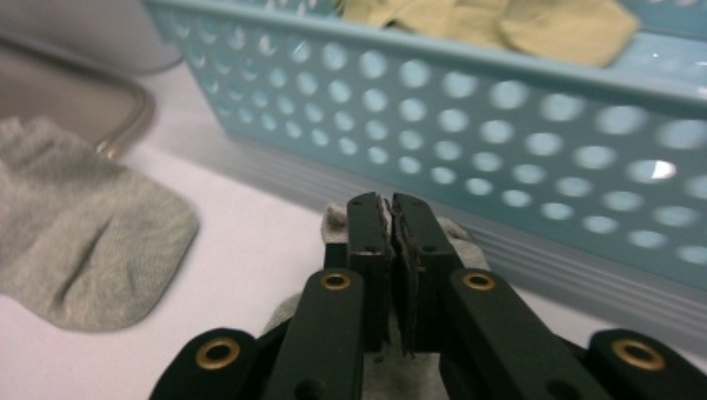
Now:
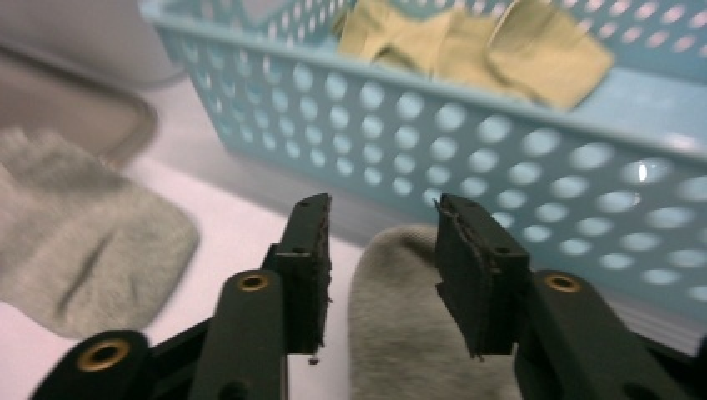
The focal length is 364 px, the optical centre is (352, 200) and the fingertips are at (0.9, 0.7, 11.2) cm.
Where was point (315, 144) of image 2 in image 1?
[316, 122]
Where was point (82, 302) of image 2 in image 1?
[80, 293]
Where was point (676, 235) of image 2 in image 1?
out of view
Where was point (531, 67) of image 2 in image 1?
[547, 35]
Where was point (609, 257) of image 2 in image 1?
[639, 233]
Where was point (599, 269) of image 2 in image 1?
[624, 247]
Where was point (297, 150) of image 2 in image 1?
[298, 131]
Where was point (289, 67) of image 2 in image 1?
[283, 37]
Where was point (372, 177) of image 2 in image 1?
[377, 156]
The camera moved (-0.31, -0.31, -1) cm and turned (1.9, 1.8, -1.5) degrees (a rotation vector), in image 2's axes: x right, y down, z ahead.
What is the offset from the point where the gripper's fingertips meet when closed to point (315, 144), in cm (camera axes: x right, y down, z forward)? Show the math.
Match in image 1: (316, 122)
Lens distortion: small
Corrected for the turn = (316, 122) rotated by (-1.9, -1.8, 1.5) degrees = (307, 133)
Shift in y = 133 - 144 = -11 px
Pixels from centre = 133 - 200 = -67 px
Depth = (focal length × move down - pixels from centre × move ahead) / shift = (364 × (-0.31) - (-67) × (-1)) / (-11) = (-112.84 - 67) / (-11) = -179.84 / (-11) = 16.3 cm
Right of the camera = (x - centre x) × depth / focal length = (315 - 352) × 16.3 / 364 = -1.7 cm
Down from the camera = (y - centre y) × depth / focal length = (144 - 200) × 16.3 / 364 = -2.5 cm
Offset = (right, down, depth) - fingertips = (-1.7, -2.5, 16.3) - (0.9, 0.7, 11.2) = (-2.6, -3.2, 5.1) cm
Between the fingers? no
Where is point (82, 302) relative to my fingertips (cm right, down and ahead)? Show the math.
Match in image 1: (80, 293)
Lens distortion: small
Corrected for the turn = (80, 293) rotated by (-1.9, -1.8, 1.5) degrees = (57, 301)
Shift in x = 57 - 82 = -25 px
Pixels from centre = 57 - 352 = -295 px
Depth = (focal length × move right - pixels from centre × move ahead) / shift = (364 × (-0.31) - (-295) × (-1)) / (-25) = (-112.84 - 295) / (-25) = -407.84 / (-25) = 16.3 cm
Right of the camera ≈ -12.2 cm
Down from the camera ≈ 4.7 cm
Offset = (right, down, depth) - fingertips = (-12.2, 4.7, 16.3) - (0.9, 0.7, 11.2) = (-13.1, 4.0, 5.1) cm
Between the fingers? no
